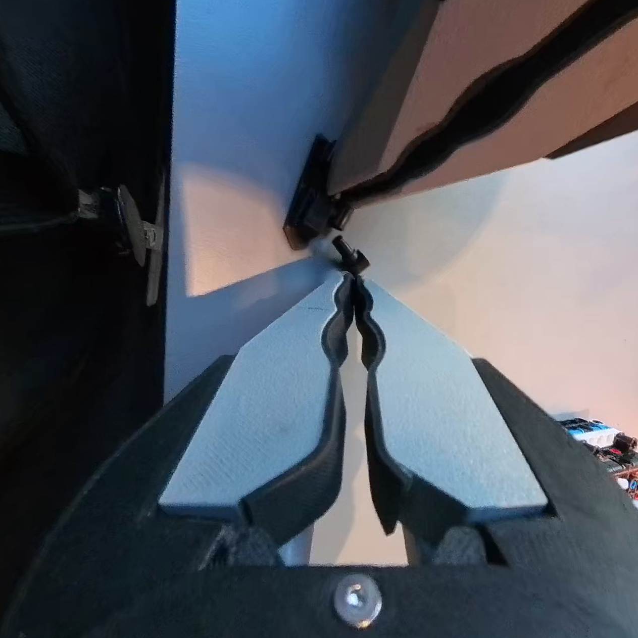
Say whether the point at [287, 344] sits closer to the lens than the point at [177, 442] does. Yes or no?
no
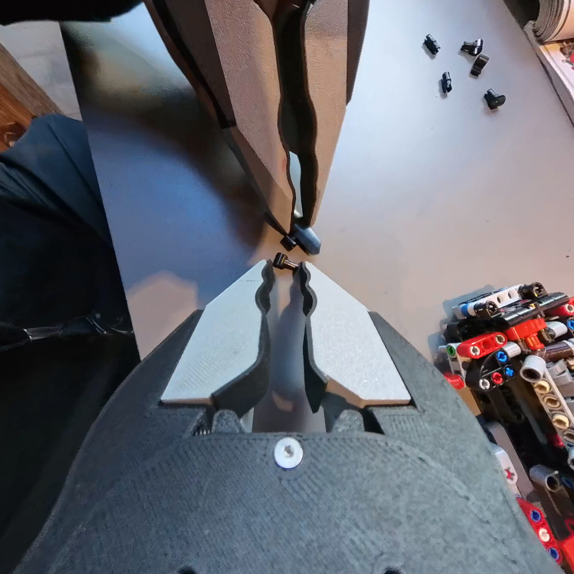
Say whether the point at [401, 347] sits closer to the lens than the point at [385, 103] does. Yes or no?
yes
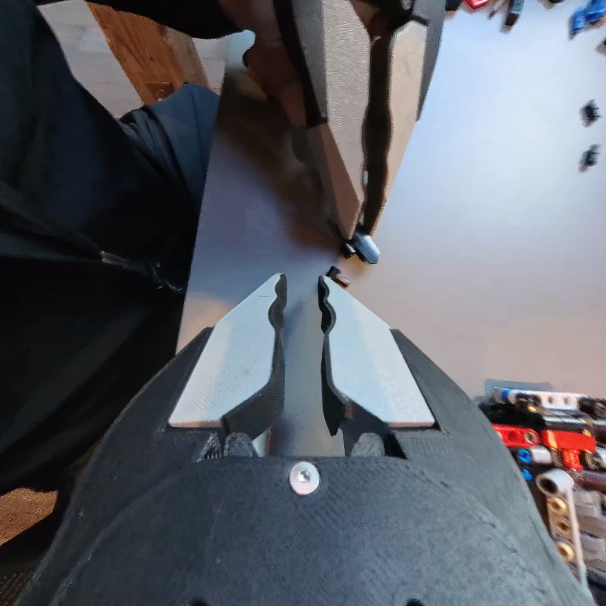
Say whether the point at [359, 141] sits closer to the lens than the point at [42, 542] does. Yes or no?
yes
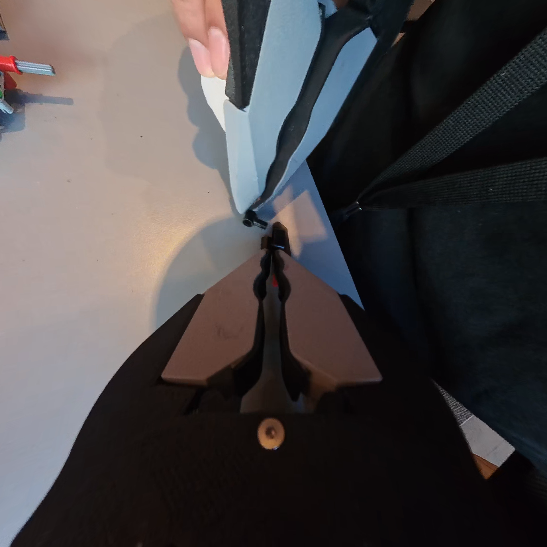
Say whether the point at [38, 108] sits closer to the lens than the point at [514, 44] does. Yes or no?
no
